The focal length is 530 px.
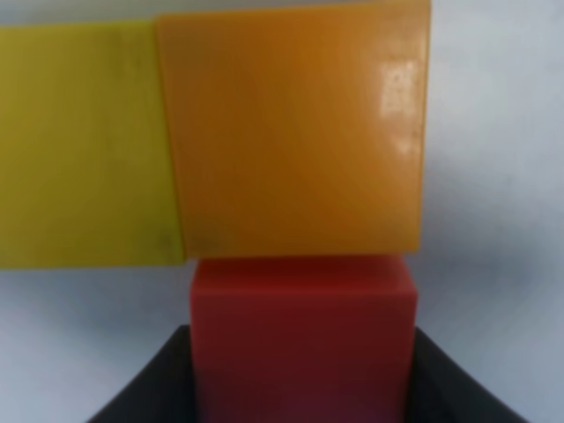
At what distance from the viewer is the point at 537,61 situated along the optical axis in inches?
4.64

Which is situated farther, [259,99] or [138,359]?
[138,359]

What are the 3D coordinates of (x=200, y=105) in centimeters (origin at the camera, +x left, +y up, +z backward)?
(1.4, 1.7, -8.5)

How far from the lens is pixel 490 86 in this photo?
0.12 m

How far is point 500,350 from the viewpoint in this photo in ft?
0.48

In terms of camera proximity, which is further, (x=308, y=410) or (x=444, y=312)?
(x=444, y=312)

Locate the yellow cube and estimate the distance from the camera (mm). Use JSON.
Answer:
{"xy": [84, 145], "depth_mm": 90}

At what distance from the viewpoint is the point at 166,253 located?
0.10 m

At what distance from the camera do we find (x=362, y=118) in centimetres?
8.5

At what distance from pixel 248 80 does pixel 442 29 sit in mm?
55

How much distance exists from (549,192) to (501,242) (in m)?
0.02

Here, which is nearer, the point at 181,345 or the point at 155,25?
the point at 155,25

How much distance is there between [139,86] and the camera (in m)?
0.09

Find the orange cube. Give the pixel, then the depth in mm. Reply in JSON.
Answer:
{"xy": [291, 132], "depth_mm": 85}

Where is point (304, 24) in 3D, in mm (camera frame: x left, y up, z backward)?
(-3, 28, -80)

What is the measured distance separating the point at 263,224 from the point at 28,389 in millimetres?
109

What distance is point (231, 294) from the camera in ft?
0.32

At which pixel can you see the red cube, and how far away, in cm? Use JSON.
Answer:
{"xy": [304, 335], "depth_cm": 9.9}

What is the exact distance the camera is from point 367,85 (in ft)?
0.27

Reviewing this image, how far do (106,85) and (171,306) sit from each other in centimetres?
7.4
